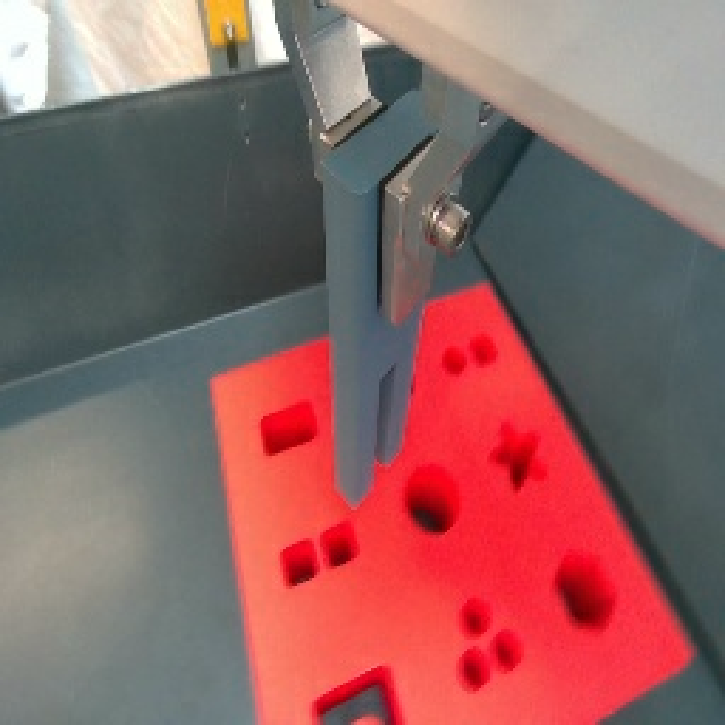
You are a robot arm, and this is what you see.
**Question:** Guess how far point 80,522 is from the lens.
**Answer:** 0.316 m

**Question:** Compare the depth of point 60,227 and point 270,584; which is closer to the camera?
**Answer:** Point 270,584

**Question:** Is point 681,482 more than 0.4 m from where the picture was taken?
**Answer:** No

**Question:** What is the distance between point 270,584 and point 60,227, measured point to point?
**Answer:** 0.257 m

